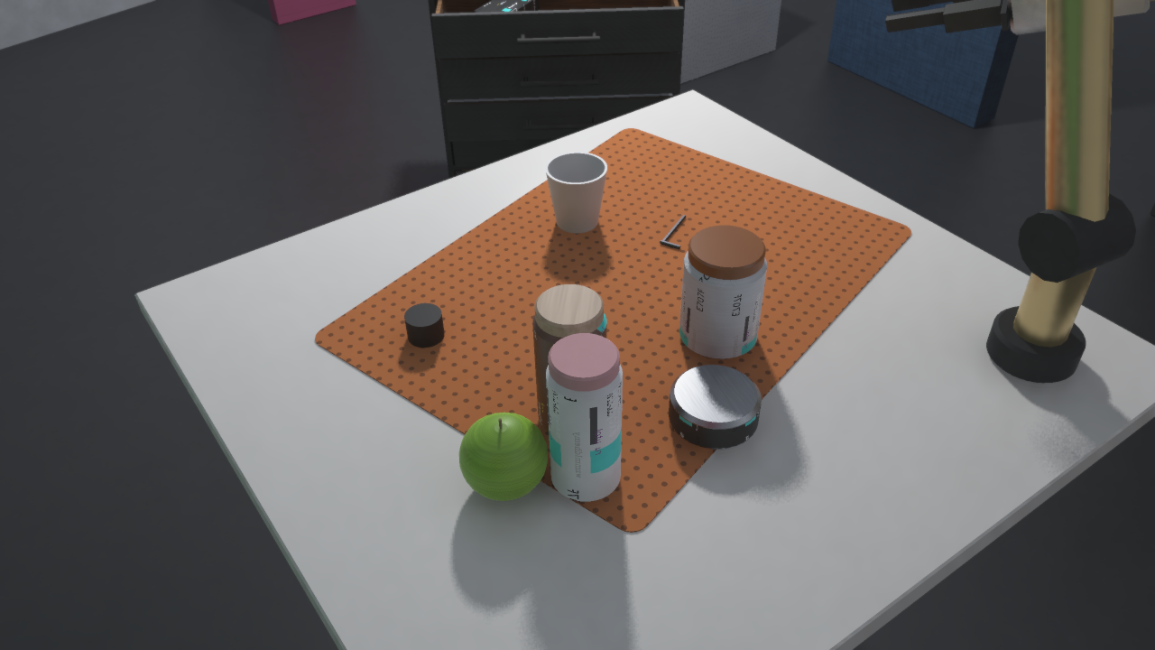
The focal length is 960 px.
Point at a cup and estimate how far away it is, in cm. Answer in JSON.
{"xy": [579, 197], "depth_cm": 112.1}
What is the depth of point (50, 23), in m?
3.139
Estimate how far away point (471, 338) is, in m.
1.017
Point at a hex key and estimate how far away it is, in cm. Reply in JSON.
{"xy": [670, 233], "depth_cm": 115.3}
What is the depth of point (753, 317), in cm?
95.7
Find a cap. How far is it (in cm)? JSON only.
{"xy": [424, 325], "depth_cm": 99.0}
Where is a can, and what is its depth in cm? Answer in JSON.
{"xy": [715, 406], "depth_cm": 88.5}
